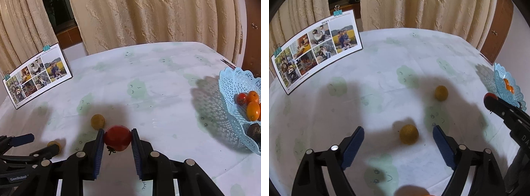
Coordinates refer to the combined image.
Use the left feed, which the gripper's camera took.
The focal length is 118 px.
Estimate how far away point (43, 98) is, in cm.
35.0
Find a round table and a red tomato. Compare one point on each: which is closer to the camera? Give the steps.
Round table: pixel (156, 76), depth ≈ 27.8 cm
Red tomato: pixel (117, 138), depth ≈ 10.7 cm
Comparison: 10.7 < 27.8
Closer: red tomato
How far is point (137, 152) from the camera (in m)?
0.081
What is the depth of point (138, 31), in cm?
57.3
